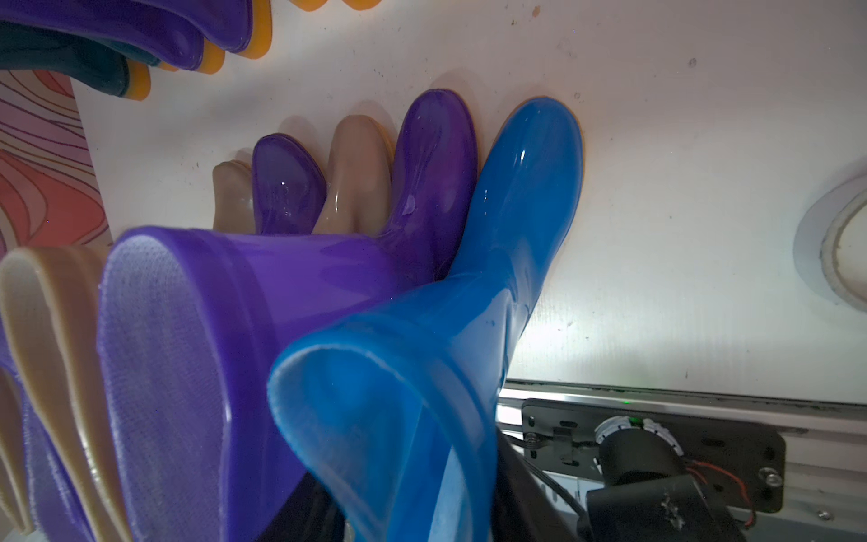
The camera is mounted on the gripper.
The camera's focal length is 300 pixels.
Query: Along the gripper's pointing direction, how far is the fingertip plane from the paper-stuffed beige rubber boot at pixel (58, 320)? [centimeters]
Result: roughly 2.8 centimeters
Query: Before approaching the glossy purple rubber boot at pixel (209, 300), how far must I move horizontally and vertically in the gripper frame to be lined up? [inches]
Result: 2.3 inches left / 1.8 inches up
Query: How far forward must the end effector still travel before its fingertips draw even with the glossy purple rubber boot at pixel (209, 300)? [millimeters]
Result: roughly 7 millimeters
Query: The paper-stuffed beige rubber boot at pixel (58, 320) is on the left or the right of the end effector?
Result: left
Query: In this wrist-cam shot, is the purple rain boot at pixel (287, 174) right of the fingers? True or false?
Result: false
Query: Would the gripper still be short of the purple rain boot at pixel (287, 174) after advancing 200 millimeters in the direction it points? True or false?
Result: true
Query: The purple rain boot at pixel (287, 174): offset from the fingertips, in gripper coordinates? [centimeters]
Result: 15.2 centimeters left / 2.6 centimeters up / 28.9 centimeters forward
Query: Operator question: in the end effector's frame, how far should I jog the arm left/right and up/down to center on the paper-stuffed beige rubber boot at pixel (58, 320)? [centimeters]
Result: 13.3 centimeters left / 2.3 centimeters up
